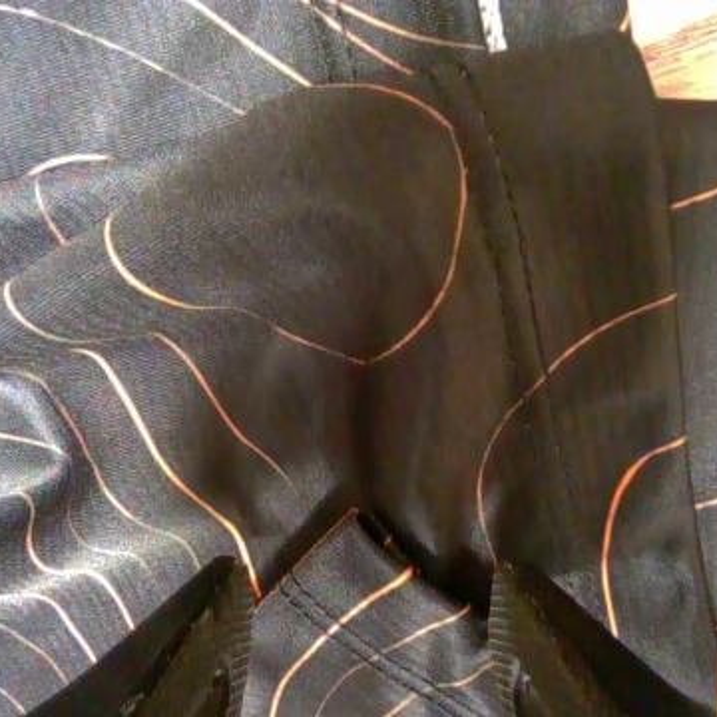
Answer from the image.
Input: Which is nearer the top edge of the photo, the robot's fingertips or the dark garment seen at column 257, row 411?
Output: The dark garment seen at column 257, row 411
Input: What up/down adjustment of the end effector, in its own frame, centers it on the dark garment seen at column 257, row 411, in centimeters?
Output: up 2.1
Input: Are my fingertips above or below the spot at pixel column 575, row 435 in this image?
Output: Below
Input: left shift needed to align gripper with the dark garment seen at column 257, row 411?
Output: Yes
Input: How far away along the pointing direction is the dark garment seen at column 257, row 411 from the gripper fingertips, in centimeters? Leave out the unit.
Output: 1.6
